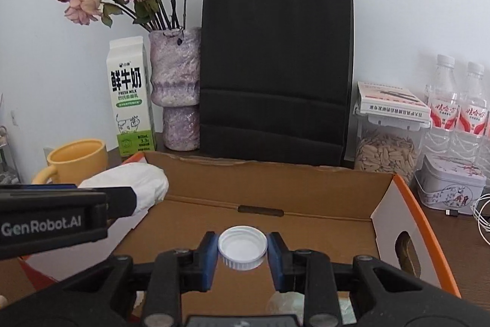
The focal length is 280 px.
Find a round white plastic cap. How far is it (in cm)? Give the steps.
Pixel: (242, 246)
Edges: (242, 225), (242, 271)
Span in pixels = 271 - 225 = 46 px
Actual span ≈ 2.1 cm
Distance = focal length * actual span / span in pixels = 280 * 2.1 / 46 = 12.8 cm
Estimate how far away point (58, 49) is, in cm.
77.6
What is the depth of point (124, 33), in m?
0.63
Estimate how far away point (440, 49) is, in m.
0.36
